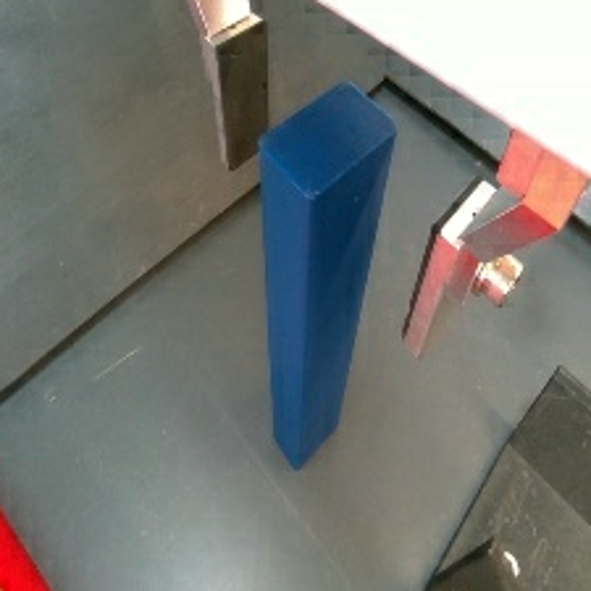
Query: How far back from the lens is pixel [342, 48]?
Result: 33.5 cm
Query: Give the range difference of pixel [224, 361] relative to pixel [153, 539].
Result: 4.5 cm
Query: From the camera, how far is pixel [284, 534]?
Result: 20.3 cm
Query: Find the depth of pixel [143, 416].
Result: 22.9 cm
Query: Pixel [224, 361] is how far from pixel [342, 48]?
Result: 21.6 cm
